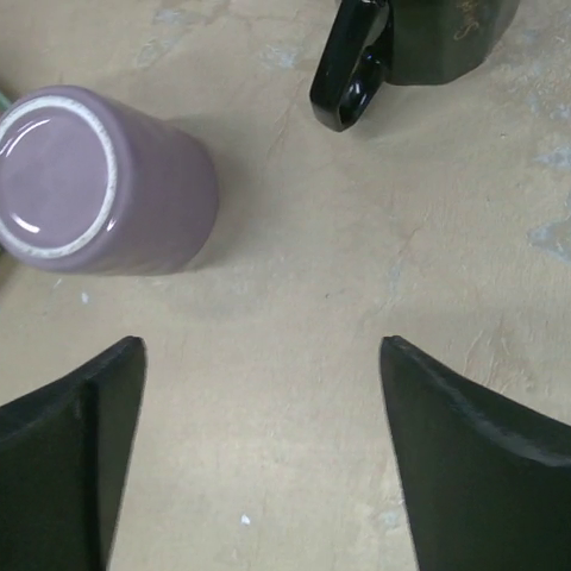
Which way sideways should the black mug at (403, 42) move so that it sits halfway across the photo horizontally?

left

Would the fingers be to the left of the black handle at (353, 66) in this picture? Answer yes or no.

yes

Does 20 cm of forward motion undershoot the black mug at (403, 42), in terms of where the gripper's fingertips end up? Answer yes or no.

no

